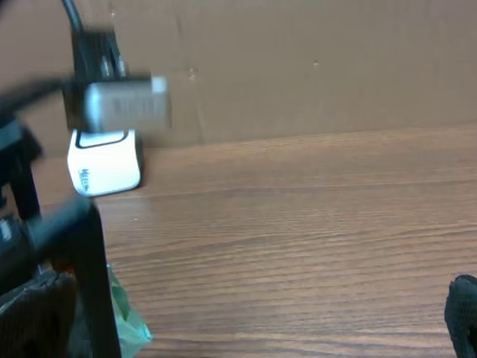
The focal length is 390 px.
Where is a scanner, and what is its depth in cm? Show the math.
Pixel: (107, 162)
Opposite edges: (67, 165), (142, 162)
Size in the image = sqrt((142 - 67)^2 + (165 - 162)^2) = 75 px
Actual size: about 9.5 cm
Depth = focal length * actual size / size in the image = 390 * 9.5 / 75 = 49.4 cm
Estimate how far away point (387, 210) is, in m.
0.424
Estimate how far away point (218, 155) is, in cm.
60.2
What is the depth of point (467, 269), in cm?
33.3
